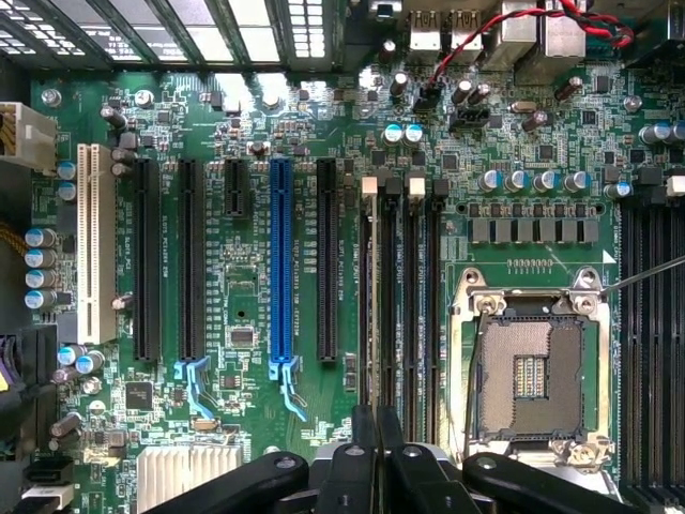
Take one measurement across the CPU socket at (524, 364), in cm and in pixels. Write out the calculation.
True span: about 7.9 cm
Endpoints: (449, 358), (610, 371)
Span in pixels = sqrt((610 - 449)^2 + (371 - 358)^2) = 162 px
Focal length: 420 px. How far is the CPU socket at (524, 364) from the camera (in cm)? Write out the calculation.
Distance = focal length * true span / span in pixels = 420 * 7.9 / 162 = 20.5 cm
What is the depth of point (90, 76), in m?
0.192
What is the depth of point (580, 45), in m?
0.169
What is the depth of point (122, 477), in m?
0.193
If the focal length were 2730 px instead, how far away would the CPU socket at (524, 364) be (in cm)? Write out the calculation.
Distance = focal length * true span / span in pixels = 2730 * 7.9 / 162 = 133.1 cm
